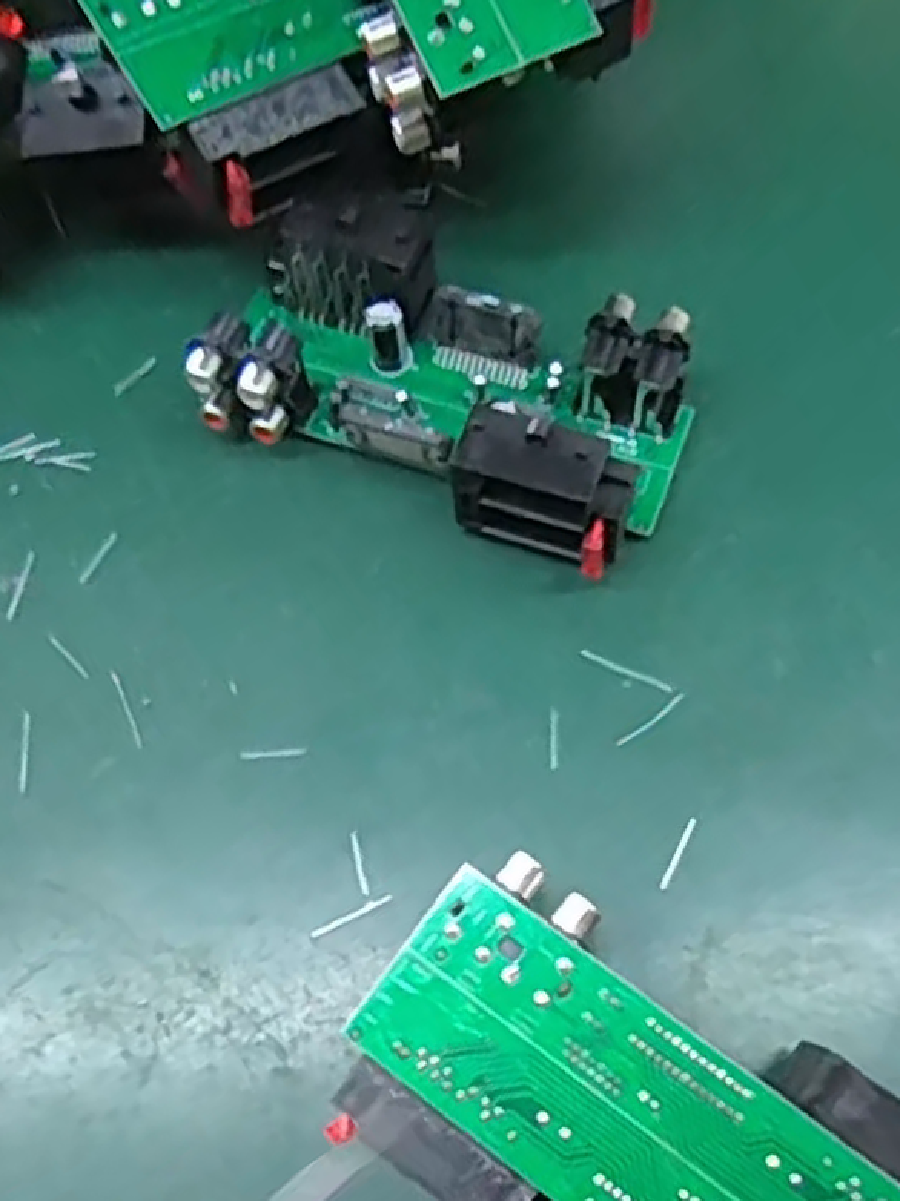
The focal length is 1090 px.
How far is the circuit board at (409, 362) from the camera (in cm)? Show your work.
Endpoints: (213, 317), (669, 496)
Real size ≈ 12.5 cm
Size in pixels = √((669 - 213)² + (496 - 317)²) = 490 px
Depth = focal length × real size / size in pixels = 1090 × 12.5 / 490 = 27.8 cm
